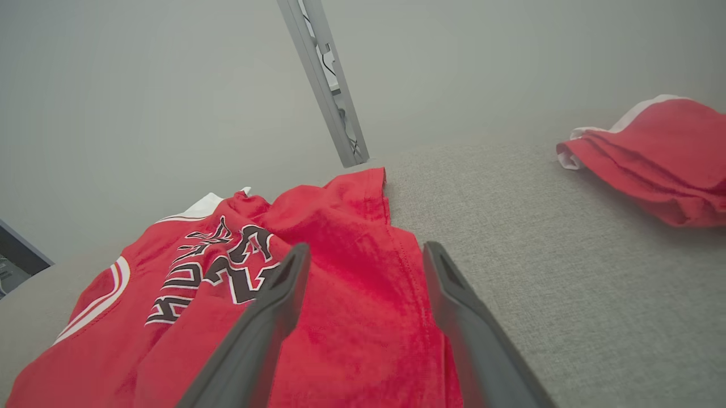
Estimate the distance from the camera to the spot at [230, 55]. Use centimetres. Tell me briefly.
About 55 cm from the camera.
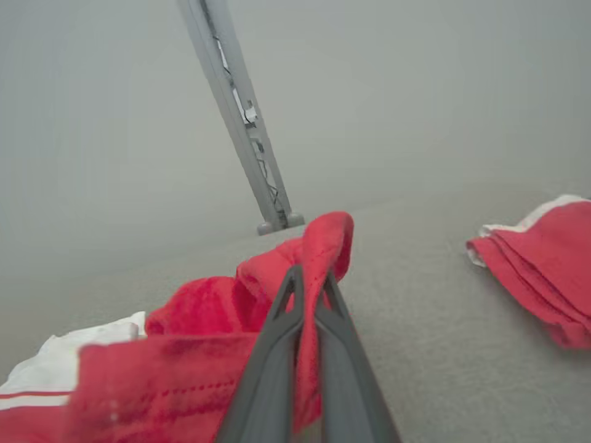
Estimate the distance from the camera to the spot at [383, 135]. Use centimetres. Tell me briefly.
About 65 cm from the camera.
